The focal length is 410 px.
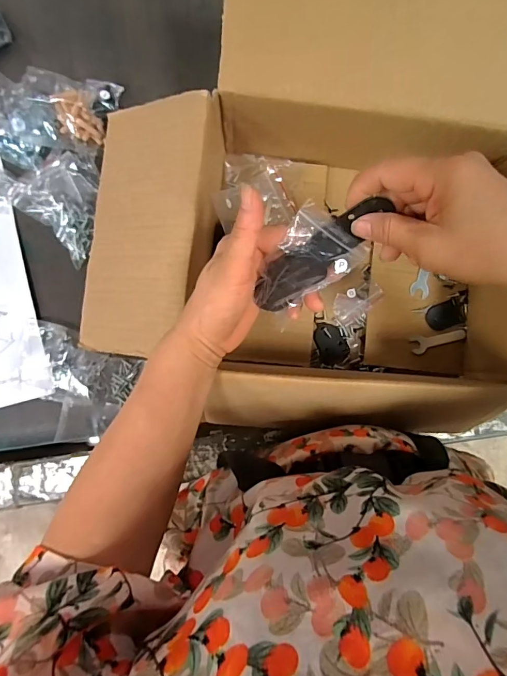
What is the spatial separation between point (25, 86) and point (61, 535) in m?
0.434

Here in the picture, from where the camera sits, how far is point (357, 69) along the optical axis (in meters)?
0.338

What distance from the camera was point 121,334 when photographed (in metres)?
0.364

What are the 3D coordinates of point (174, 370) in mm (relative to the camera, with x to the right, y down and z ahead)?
(-54, 22, 291)

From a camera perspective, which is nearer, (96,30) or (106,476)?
(106,476)

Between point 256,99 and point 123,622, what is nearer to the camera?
point 123,622

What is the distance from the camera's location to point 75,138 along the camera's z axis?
43.8 cm

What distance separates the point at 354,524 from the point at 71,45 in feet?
1.902

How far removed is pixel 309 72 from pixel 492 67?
0.532 feet

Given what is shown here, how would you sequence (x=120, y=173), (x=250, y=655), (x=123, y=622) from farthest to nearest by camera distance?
(x=120, y=173) → (x=123, y=622) → (x=250, y=655)

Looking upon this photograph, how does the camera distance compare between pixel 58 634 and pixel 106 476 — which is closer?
pixel 58 634

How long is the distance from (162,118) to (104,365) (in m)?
0.257

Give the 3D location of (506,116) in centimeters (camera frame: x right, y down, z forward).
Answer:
(23.1, -20.2, 34.2)

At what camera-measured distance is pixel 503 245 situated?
0.667ft

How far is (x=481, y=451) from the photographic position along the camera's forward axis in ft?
4.468

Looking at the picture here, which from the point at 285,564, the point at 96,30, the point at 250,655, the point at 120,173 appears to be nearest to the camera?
the point at 250,655

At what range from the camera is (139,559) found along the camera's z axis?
0.293m

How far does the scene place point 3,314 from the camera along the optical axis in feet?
1.499

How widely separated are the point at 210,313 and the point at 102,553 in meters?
0.165

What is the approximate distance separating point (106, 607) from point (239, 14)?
43.0cm

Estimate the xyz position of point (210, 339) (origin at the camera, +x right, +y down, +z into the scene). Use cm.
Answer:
(-3.0, 0.0, 29.1)

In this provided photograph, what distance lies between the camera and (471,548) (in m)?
0.196

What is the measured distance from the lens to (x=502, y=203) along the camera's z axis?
20.1cm
